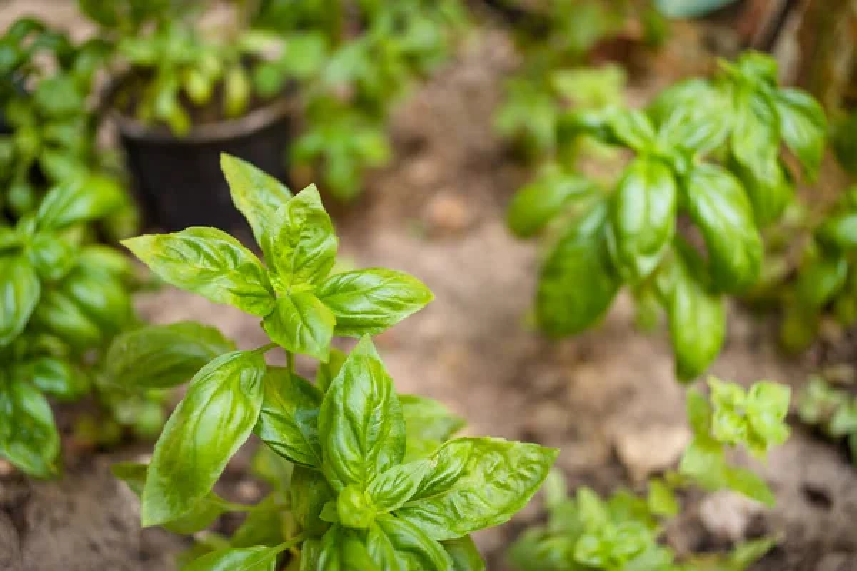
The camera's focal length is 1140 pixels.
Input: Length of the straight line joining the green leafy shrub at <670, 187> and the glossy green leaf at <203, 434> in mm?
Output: 270 mm
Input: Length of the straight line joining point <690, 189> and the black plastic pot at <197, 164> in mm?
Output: 376 mm
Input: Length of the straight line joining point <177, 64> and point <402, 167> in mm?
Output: 238 mm
